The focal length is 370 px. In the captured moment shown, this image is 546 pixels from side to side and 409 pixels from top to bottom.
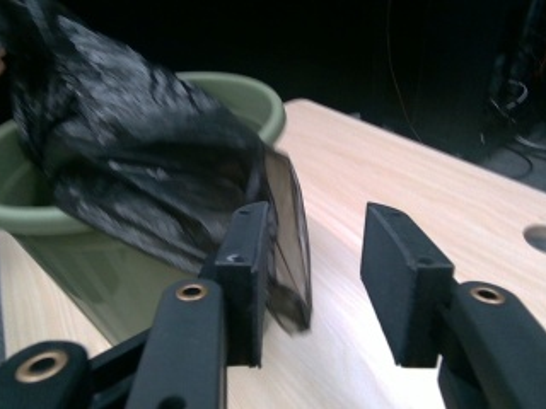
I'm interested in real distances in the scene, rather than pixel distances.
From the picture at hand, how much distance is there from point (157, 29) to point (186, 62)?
5.51 inches

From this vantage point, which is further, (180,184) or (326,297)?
(326,297)

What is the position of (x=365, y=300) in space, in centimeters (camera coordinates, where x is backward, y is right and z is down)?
(-35.8, 9.0, 9.4)

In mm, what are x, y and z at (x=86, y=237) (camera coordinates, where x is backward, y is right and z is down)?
(-193, -97, 17)

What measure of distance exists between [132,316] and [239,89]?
0.20m

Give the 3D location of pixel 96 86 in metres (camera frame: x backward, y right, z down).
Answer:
(-0.200, -0.095, -0.064)

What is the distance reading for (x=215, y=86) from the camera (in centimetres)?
33.3

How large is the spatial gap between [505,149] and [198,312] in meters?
2.19

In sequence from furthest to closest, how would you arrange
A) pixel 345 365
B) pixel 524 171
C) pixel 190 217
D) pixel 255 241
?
pixel 524 171
pixel 345 365
pixel 190 217
pixel 255 241

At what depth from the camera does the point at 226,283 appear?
0.238ft

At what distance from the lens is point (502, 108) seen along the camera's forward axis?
1717 mm

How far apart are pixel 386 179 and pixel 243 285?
483mm

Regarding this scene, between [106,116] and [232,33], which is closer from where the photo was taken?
[106,116]

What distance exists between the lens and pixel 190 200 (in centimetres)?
17.6

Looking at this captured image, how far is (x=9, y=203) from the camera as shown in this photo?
0.27 m

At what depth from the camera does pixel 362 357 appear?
1.023 ft

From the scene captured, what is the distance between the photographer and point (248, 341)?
76 millimetres

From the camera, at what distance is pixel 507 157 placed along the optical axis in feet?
5.91

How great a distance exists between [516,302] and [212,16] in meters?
1.39

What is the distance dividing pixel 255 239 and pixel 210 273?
12 millimetres

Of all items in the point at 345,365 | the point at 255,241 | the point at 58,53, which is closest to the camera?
the point at 255,241

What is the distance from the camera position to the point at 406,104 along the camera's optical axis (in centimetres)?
169.3

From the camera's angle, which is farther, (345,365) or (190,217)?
(345,365)
